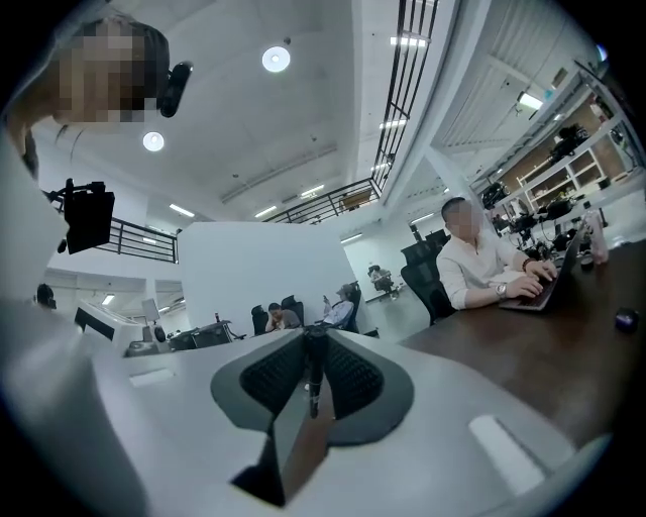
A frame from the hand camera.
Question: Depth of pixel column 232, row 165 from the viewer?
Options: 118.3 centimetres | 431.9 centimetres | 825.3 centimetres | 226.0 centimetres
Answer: 431.9 centimetres

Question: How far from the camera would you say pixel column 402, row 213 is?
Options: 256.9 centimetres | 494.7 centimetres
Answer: 494.7 centimetres

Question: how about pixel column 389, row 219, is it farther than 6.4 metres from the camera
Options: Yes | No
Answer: No

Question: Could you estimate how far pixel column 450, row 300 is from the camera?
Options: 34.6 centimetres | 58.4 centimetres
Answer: 58.4 centimetres

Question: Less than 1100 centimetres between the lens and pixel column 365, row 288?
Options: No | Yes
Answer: Yes

